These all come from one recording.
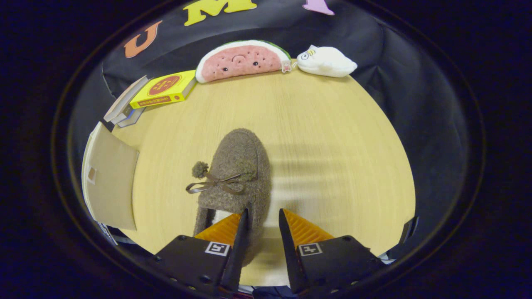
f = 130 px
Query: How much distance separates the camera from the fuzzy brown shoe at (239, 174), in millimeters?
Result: 150
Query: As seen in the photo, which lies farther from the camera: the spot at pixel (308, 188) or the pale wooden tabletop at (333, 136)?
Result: pale wooden tabletop at (333, 136)
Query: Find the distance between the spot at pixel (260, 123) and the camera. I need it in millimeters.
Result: 264
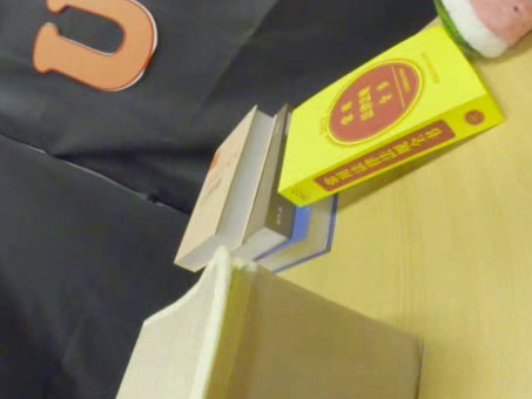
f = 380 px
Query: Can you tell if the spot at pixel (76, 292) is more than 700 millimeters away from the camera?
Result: Yes
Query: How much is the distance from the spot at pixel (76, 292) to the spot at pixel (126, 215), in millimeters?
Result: 280
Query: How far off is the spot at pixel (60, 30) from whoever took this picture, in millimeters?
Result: 708
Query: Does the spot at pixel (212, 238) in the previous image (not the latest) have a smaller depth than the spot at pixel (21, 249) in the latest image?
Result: Yes
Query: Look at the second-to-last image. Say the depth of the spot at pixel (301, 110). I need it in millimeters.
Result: 284
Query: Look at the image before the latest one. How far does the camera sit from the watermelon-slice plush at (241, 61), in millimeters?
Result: 292
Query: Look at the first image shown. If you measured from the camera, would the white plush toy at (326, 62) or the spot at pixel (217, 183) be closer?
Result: spot at pixel (217, 183)
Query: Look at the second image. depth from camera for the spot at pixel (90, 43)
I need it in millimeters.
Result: 733
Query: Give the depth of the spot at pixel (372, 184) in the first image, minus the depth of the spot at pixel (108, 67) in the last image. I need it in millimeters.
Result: -582
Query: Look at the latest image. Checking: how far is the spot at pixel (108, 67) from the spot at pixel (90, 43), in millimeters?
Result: 83
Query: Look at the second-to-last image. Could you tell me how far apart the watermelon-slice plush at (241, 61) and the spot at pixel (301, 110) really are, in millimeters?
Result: 244
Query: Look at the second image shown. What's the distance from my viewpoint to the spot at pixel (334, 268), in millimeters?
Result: 387
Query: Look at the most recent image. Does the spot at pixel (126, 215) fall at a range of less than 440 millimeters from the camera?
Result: No
